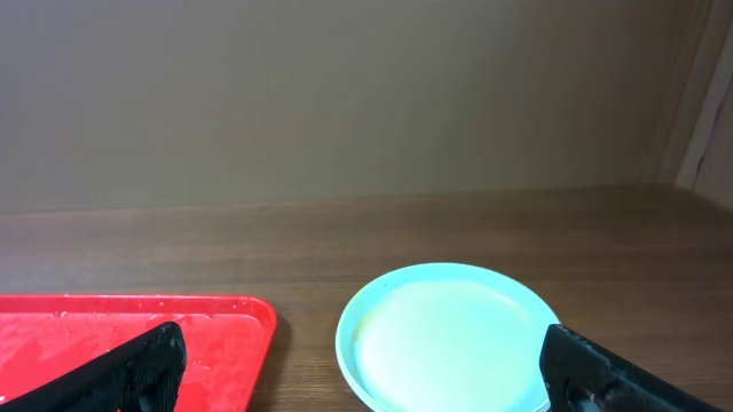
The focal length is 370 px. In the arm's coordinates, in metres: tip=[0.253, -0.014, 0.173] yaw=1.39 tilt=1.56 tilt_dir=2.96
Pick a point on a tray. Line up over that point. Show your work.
Tray: pixel (60, 327)
Where the gripper would land: below the picture
Offset right in the picture ≈ -0.312 m
Offset up in the picture ≈ 0.208 m
Picture right, in the arm's axes = (cos(yaw), sin(yaw)) = (cos(1.39), sin(1.39)) = (0.180, 0.984)
Picture up, in the arm's axes = (-sin(yaw), cos(yaw)) = (-0.984, 0.180)
Move = offset right × picture right + offset up × picture up = -0.312 × (0.180, 0.984) + 0.208 × (-0.984, 0.180) = (-0.261, -0.270) m
Goal = tip + move = (0.253, -0.014) + (-0.261, -0.270) = (-0.008, -0.284) m
Length of the move = √((-0.261)² + (-0.270)²) = 0.376 m
Lined up already (within 0.02 m)? 0.376 ≥ 0.02, so no
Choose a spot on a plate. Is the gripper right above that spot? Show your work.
Plate: pixel (441, 330)
Where the gripper would land: below the picture
Offset right in the picture ≈ 0.062 m
Offset up in the picture ≈ 0.182 m
Picture right, in the arm's axes = (cos(yaw), sin(yaw)) = (cos(1.39), sin(1.39)) = (0.180, 0.984)
Picture up, in the arm's axes = (-sin(yaw), cos(yaw)) = (-0.984, 0.180)
Move = offset right × picture right + offset up × picture up = 0.062 × (0.180, 0.984) + 0.182 × (-0.984, 0.180) = (-0.168, 0.094) m
Goal = tip + move = (0.253, -0.014) + (-0.168, 0.094) = (0.085, 0.080) m
Length of the move = √((-0.168)² + 0.094²) = 0.193 m
Lined up (within 0.02 m)? 0.193 ≥ 0.02, so no
